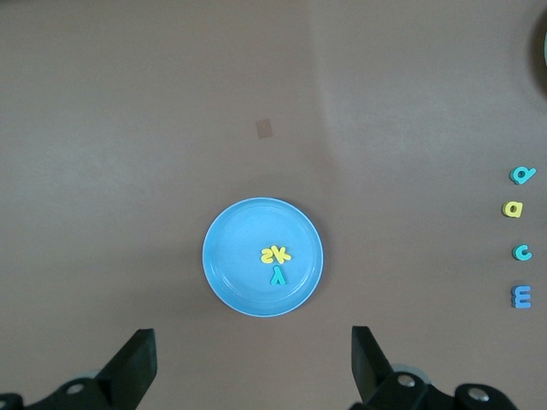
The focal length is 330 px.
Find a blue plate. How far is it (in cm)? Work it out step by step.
Pixel: (262, 279)
Endpoints: (202, 257), (322, 257)
Apparent size = 322 - 202 = 120 px
Real size: about 19.6 cm
Depth = focal length * real size / apparent size = 330 * 19.6 / 120 = 53.9 cm
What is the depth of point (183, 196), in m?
0.565
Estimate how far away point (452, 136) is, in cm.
52.3
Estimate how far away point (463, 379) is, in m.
0.553
